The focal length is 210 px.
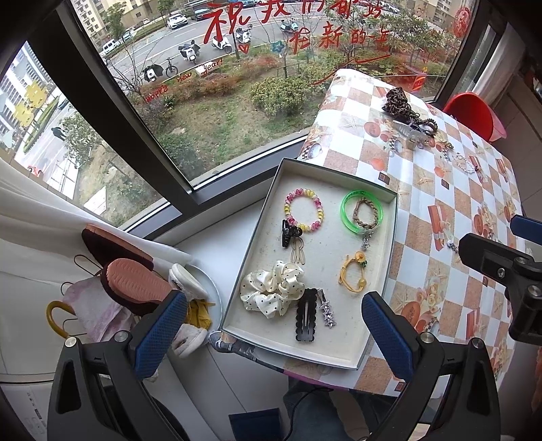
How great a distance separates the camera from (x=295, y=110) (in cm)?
67.6

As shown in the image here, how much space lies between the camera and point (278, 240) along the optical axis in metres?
0.33

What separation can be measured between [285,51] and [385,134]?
1.183 feet

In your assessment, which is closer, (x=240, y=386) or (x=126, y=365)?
(x=126, y=365)

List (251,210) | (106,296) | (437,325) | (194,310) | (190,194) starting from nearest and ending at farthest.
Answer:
(437,325), (106,296), (190,194), (194,310), (251,210)

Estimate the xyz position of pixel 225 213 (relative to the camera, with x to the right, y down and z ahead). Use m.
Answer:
(-0.218, -0.083, 0.927)

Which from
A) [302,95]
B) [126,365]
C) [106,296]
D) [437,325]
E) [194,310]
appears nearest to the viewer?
[126,365]

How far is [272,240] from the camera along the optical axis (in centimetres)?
33.4

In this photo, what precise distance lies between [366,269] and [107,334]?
1.891ft

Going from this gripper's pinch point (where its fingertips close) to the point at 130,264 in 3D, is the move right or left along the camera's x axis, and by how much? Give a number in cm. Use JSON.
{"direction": "left", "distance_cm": 29.3}

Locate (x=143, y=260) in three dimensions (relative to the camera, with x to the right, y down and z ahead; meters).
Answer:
(-0.355, 0.078, 0.488)

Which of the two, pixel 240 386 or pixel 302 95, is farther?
pixel 240 386

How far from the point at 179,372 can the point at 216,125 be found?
1.05 meters

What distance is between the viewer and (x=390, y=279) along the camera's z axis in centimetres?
30.7

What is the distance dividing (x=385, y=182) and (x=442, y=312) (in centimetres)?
28.1

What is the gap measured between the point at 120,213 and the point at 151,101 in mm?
600

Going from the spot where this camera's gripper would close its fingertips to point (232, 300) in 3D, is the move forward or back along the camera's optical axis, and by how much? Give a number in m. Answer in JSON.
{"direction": "forward", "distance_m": 0.154}

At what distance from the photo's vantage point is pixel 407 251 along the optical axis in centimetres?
31.8

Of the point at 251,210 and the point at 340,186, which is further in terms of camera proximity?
the point at 251,210

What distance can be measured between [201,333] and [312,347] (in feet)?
2.10

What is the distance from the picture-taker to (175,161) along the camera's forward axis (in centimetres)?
63.9

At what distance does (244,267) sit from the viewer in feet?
0.98

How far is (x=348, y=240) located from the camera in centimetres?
32.5

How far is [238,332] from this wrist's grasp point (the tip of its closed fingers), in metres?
0.20

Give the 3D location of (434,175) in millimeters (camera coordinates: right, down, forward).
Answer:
(367, -128, 361)

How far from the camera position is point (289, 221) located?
337 mm

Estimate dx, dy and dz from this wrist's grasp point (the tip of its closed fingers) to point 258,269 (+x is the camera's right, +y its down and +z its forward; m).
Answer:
(-0.021, 0.022, 0.178)
